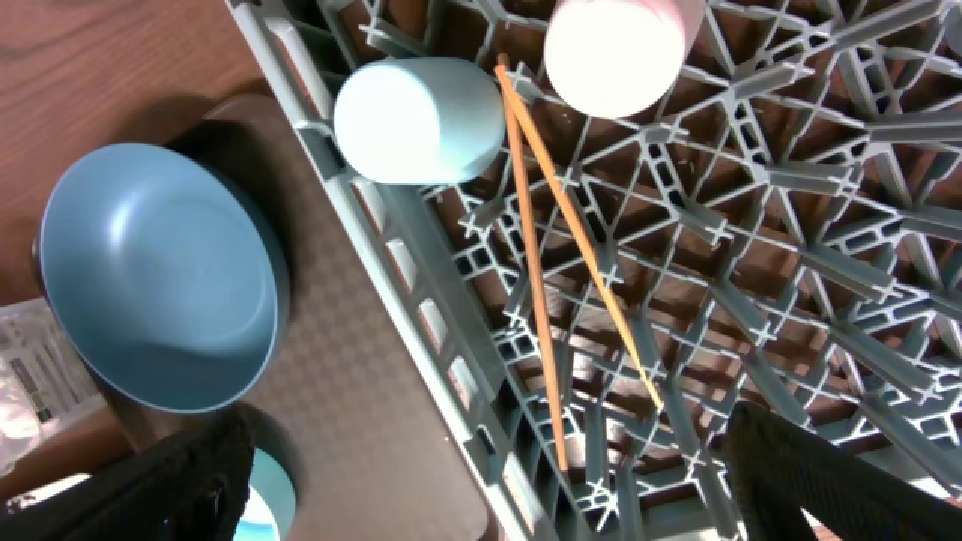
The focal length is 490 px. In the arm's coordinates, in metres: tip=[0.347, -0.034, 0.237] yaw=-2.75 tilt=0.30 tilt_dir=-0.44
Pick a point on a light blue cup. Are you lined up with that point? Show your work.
Light blue cup: pixel (166, 269)
Where the gripper would land: (544, 266)
Gap right in the image ≈ -0.315 m
Gap up in the image ≈ -0.032 m
Image right, in the arm's axes = (cos(yaw), sin(yaw)) = (cos(-2.75), sin(-2.75)) = (-0.924, -0.382)
Image up, in the arm's axes = (-sin(yaw), cos(yaw)) = (0.382, -0.924)
Move = gap right × image right + gap up × image up = -0.315 × (-0.924, -0.382) + (-0.032) × (0.382, -0.924) = (0.279, 0.150) m
New position = tip + move = (0.347, -0.034) + (0.279, 0.150) = (0.626, 0.116) m
Distance to move = √(0.279² + 0.150²) = 0.317 m
Lined up (within 0.02 m)? 0.317 ≥ 0.02, so no
